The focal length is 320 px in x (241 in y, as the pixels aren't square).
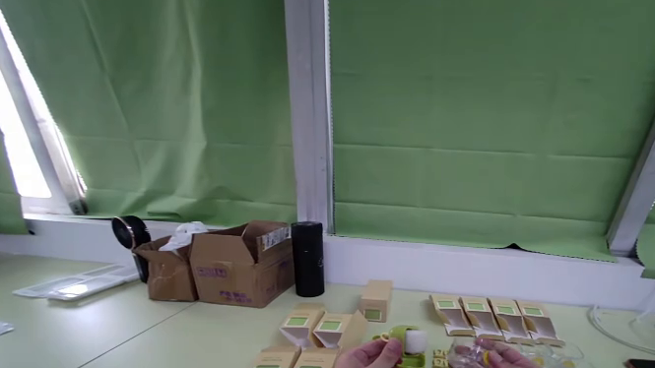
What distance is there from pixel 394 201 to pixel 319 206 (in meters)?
0.203

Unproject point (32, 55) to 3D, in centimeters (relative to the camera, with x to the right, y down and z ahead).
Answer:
(-68.1, -37.4, 105.6)

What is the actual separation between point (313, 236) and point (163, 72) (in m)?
0.614

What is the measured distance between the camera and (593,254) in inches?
23.88

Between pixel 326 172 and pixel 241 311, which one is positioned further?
pixel 326 172

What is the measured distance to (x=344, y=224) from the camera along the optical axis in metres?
0.859

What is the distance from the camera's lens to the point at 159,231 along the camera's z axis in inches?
36.43

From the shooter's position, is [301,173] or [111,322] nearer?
[111,322]

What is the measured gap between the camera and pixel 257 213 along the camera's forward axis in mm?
919

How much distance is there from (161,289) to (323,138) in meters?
0.567

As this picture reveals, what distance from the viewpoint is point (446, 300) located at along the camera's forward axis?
555mm

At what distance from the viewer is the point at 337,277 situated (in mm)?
749

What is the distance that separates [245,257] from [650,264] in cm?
86.5

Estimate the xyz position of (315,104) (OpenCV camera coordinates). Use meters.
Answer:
(-0.018, -0.217, 0.790)

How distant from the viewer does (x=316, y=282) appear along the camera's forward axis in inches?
27.27

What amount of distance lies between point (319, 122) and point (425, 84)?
10.06 inches

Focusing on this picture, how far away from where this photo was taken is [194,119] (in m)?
0.919

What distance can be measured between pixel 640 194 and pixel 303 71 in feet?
2.669

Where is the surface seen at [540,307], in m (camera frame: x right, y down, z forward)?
(0.420, 0.317, 0.508)

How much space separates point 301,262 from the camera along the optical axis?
67.8 centimetres
